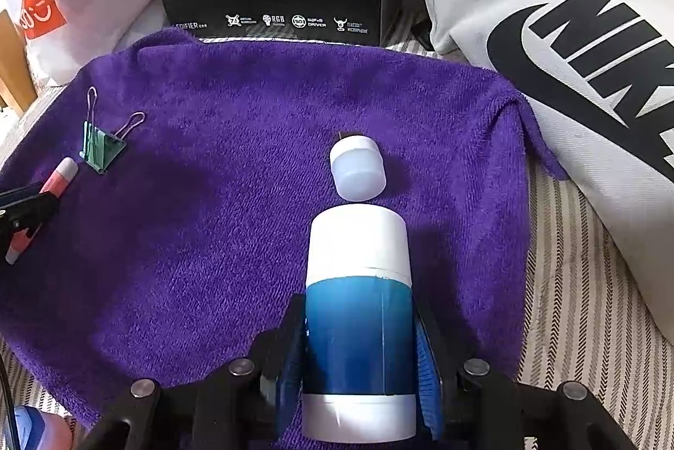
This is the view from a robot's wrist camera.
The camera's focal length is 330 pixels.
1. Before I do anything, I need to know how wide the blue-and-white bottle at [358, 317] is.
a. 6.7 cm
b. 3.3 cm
b. 3.3 cm
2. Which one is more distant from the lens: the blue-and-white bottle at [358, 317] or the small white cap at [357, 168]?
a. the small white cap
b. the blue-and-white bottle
a. the small white cap
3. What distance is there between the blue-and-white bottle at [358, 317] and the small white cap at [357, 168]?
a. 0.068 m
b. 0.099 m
a. 0.068 m
